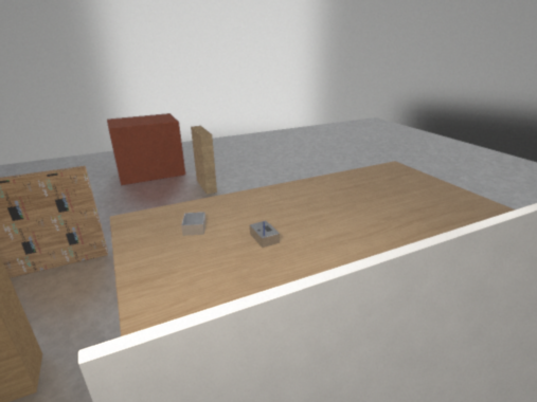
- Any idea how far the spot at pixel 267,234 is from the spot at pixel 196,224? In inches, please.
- approximately 10.1 inches
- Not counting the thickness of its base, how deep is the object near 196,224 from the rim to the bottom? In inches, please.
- approximately 1.6 inches
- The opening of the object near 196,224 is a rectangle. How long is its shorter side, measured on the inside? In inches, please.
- approximately 2.8 inches
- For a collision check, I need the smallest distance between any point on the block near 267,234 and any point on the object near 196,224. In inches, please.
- approximately 6.4 inches
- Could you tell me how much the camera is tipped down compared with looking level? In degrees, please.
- approximately 26°
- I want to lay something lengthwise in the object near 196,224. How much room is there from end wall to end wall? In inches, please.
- approximately 3.5 inches
